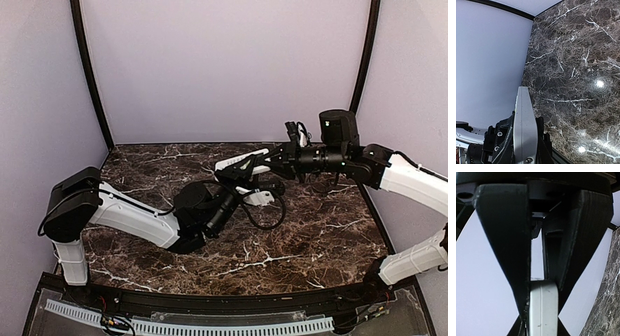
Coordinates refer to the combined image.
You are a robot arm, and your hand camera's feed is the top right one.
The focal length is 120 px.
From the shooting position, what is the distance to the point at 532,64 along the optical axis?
699 millimetres

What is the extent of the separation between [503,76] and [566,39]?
18.63 inches

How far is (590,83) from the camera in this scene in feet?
1.176

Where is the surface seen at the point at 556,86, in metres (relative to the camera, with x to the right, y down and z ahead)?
(0.078, 0.021, 0.497)

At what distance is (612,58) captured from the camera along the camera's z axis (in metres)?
0.301

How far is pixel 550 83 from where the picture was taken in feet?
1.733

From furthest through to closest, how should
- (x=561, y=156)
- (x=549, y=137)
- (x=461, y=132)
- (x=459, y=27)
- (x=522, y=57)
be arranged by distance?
(x=522, y=57), (x=459, y=27), (x=561, y=156), (x=461, y=132), (x=549, y=137)

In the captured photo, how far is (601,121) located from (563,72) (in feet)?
0.807

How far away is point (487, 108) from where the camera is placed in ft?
2.355

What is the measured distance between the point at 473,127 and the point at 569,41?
1.760ft

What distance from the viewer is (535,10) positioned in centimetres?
71.4

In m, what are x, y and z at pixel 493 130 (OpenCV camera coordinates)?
(-0.069, 0.077, 0.165)

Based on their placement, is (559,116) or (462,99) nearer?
(559,116)

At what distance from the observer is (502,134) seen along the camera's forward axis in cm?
14.1

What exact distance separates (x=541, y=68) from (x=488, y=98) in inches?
15.78

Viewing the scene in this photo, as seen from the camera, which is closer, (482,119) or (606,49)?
(606,49)

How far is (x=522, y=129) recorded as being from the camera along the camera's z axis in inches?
2.66
